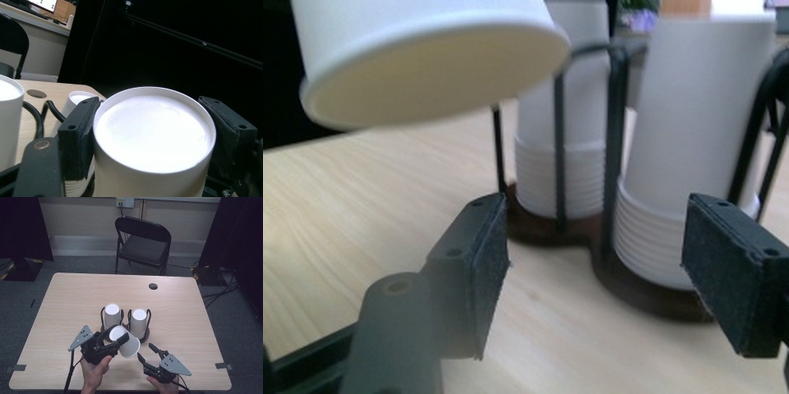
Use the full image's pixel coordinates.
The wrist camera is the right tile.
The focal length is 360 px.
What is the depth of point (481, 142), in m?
0.451
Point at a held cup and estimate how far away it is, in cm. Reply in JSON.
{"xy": [423, 50], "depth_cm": 8.4}
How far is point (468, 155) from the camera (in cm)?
41.0
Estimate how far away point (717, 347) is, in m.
0.174
